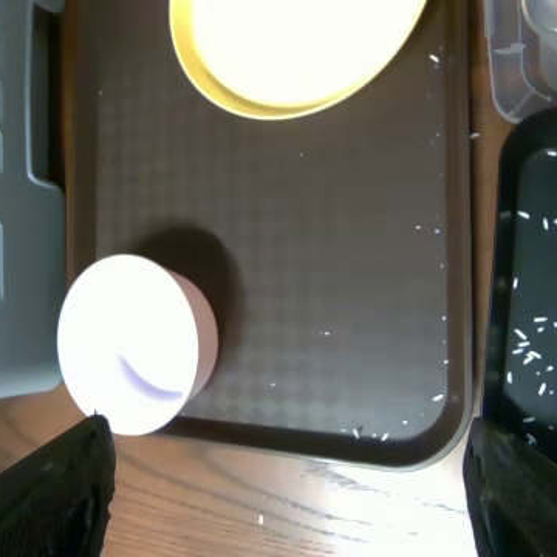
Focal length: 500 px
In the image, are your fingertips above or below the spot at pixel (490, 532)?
above
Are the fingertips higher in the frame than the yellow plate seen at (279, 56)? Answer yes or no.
no
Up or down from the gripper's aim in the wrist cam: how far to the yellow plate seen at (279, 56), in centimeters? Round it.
up by 7 centimeters
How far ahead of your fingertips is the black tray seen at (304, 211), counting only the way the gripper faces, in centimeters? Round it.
25 centimeters
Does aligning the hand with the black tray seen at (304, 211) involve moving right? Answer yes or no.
yes
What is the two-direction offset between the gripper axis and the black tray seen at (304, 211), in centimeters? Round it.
right by 1 centimeter, then down by 3 centimeters
